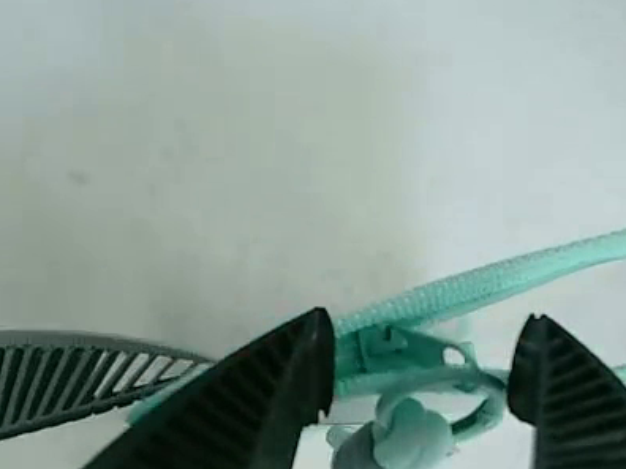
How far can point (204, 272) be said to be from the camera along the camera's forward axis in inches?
13.53

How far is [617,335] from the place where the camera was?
359 mm

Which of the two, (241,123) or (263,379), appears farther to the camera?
(241,123)

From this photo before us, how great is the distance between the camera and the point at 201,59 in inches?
14.50

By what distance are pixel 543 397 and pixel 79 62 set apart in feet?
1.023

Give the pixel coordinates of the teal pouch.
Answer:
(588, 259)

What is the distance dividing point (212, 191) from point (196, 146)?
0.025m

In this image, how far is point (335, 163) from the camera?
0.367m

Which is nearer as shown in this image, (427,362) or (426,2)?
(427,362)

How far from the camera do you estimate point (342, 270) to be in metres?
0.351

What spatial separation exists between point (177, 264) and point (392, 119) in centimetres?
13.4

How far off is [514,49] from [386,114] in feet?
0.280

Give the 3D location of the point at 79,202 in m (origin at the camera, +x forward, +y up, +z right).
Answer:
(0.342, 0.015, -0.109)

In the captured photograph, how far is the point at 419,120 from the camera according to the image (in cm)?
37.9

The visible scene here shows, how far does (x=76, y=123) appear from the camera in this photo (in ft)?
1.147

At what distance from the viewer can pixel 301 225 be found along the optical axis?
35.6 centimetres

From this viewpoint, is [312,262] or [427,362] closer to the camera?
[427,362]

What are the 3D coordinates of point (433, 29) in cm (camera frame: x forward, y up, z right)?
(39.1, 11.4, 6.7)
